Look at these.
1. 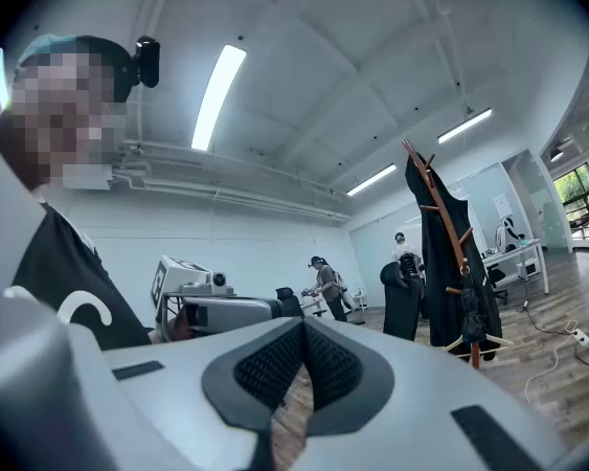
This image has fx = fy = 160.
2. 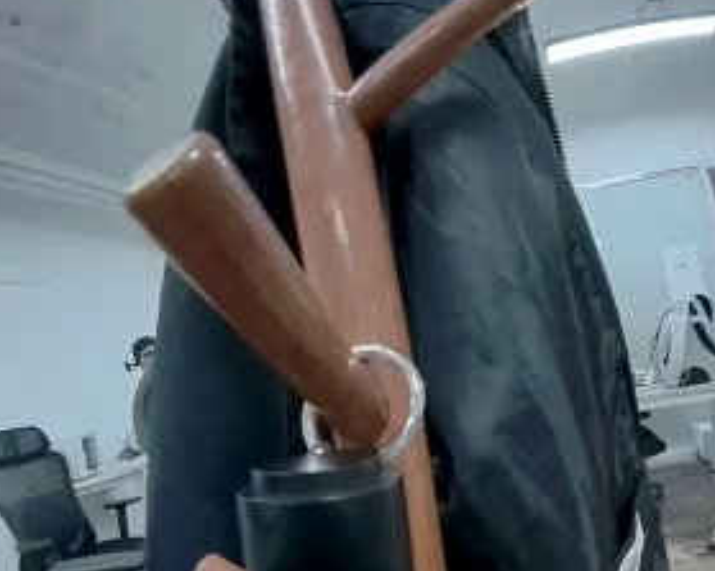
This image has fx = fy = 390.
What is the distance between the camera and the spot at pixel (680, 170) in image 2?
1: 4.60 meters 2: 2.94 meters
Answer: 2: 2.94 meters
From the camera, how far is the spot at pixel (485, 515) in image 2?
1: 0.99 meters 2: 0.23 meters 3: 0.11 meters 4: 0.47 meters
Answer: 3: 0.11 meters
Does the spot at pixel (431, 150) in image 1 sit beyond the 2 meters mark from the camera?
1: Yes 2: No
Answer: 1: Yes
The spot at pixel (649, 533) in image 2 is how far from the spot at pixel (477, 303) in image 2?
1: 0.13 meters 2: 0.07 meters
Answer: 1: 0.13 meters
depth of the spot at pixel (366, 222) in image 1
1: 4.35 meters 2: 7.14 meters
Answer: 1: 4.35 meters
